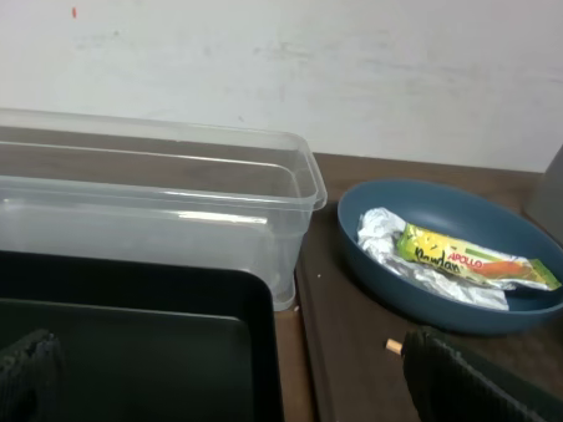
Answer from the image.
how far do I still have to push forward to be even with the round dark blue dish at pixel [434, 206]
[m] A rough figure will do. 0.33 m
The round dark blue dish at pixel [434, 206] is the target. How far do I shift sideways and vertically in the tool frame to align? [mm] Right: 222 mm and down: 120 mm
